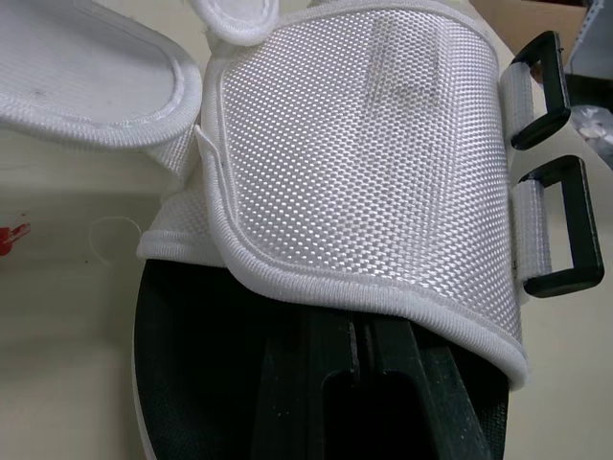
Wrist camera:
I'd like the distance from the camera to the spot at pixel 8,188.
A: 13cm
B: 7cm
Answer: A
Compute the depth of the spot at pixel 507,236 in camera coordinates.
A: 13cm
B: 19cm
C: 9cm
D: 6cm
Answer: C
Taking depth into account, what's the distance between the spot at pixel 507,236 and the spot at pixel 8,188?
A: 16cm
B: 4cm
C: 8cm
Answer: A
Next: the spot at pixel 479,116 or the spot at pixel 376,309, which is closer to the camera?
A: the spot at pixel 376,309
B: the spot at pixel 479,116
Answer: A
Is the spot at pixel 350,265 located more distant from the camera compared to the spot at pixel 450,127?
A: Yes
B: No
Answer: B
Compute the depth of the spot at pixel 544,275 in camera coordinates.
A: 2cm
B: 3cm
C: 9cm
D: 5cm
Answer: C
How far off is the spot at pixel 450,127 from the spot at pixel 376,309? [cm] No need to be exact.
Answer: 5cm
